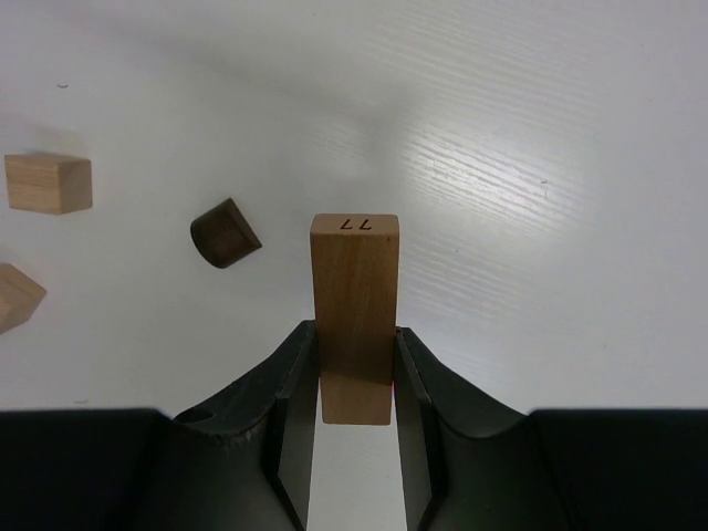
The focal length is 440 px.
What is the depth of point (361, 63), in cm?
23.8
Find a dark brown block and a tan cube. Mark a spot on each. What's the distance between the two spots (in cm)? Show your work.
Dark brown block: at (222, 235), depth: about 25.6 cm
Tan cube: at (45, 183), depth: about 23.7 cm
Offset across the image: about 9.6 cm
Depth offset = 25.6 - 23.7 = 1.9 cm
Distance = sqrt(offset across the image^2 + depth offset^2) = sqrt(9.6^2 + 1.9^2) = 9.8 cm
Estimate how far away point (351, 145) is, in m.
0.251
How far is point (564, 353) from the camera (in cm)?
28.4
